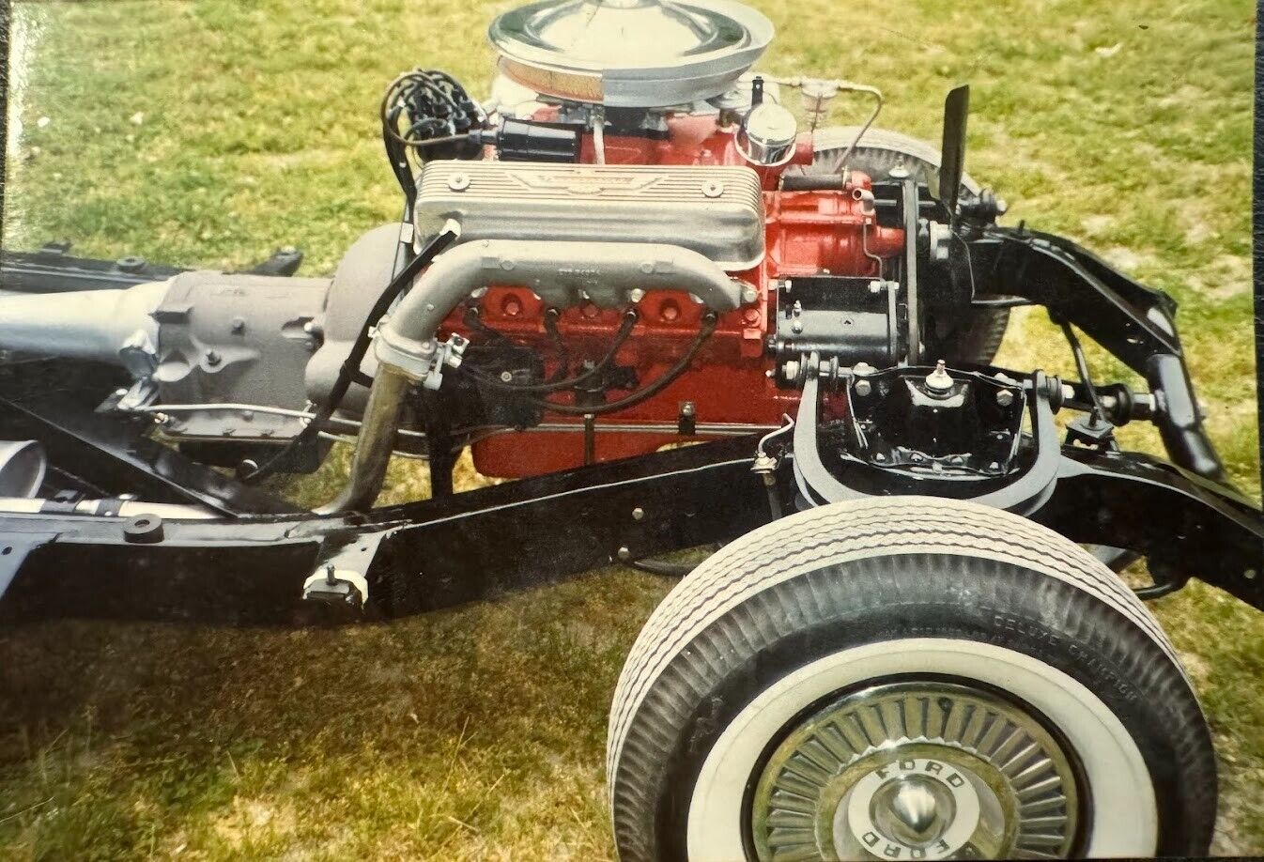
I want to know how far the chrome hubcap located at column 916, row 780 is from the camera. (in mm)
1817 mm from the camera.

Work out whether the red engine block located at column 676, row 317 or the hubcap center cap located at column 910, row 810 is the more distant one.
I think the red engine block.

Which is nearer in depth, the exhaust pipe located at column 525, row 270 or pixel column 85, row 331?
Going with the exhaust pipe located at column 525, row 270.

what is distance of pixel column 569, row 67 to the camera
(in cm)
The camera is 213.0 cm from pixel column 569, row 67.

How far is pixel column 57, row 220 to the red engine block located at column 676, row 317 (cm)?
About 109.9 cm apart.

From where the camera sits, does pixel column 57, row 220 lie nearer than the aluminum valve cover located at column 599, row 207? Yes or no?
no

